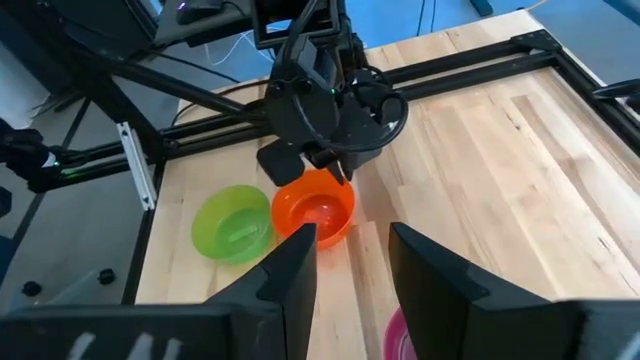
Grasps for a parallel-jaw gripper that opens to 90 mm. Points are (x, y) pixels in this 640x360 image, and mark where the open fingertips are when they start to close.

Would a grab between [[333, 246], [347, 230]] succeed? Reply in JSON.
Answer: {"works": false, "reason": "too_narrow"}

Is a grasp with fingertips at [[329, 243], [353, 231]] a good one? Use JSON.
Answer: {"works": false, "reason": "too_narrow"}

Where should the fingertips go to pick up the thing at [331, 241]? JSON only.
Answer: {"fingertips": [[334, 228], [349, 247]]}

